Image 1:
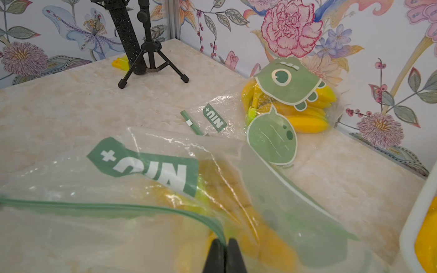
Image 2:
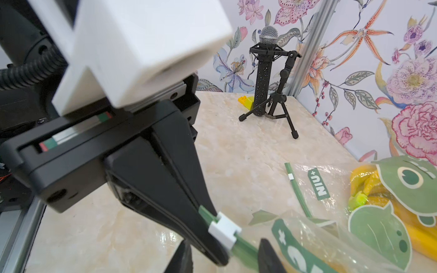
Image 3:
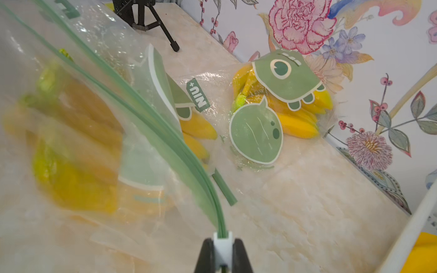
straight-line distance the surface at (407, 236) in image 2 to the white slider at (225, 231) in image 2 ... 44.0 cm.
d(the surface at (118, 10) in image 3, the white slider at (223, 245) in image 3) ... 54.4 cm.
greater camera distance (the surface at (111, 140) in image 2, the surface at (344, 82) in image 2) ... The surface at (344, 82) in image 2.
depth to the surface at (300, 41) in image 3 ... 48.4 cm.
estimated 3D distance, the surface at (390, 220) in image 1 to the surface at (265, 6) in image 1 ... 52.3 cm.
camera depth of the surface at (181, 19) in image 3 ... 64.6 cm.
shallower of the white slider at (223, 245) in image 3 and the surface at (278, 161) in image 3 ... The white slider at (223, 245) in image 3.
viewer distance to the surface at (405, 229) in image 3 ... 23.8 cm.
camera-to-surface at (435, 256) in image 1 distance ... 27.2 cm.
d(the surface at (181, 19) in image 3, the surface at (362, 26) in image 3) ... 48.7 cm.
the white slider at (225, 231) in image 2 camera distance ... 10.5 cm.
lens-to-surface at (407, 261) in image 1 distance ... 21.2 cm.
